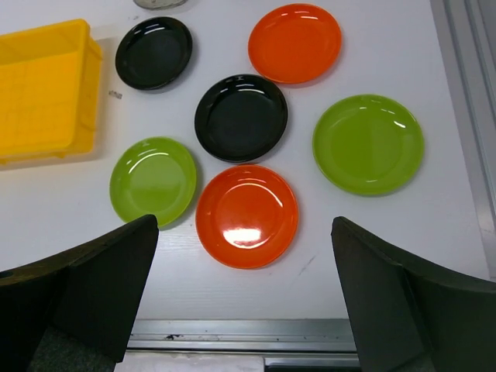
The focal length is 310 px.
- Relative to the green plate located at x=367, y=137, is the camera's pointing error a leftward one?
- Yes
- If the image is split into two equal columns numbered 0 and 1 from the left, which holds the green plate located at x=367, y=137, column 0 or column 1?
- Column 1
